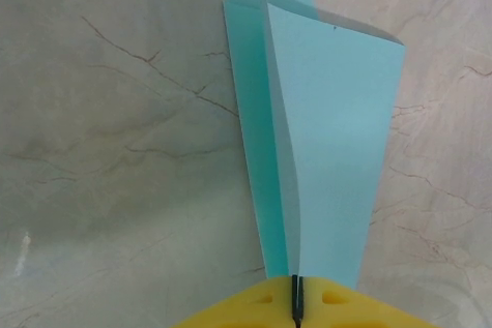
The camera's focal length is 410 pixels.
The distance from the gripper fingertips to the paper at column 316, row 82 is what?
0.064m.
